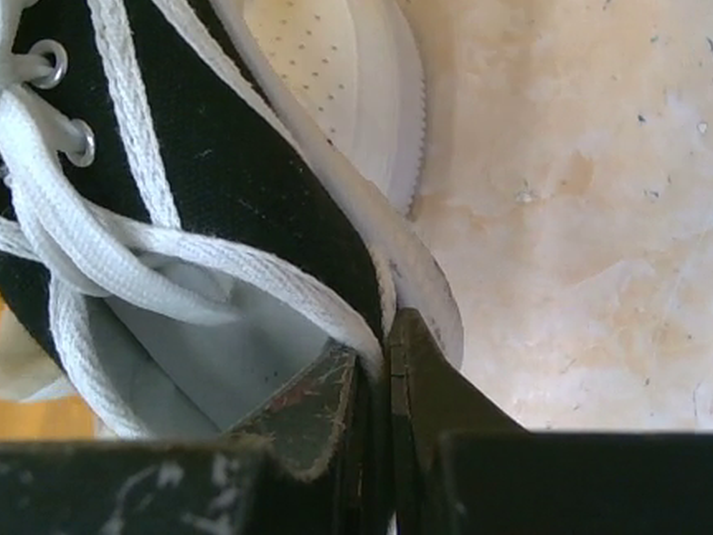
What's the range from the camera to the spot at pixel (557, 362)? 11.8 inches
From the spot at pixel (47, 94), how far is the spot at pixel (142, 306)? 1.6 inches
need distance the spot at pixel (387, 507) to the spot at pixel (557, 362) 8.4 inches
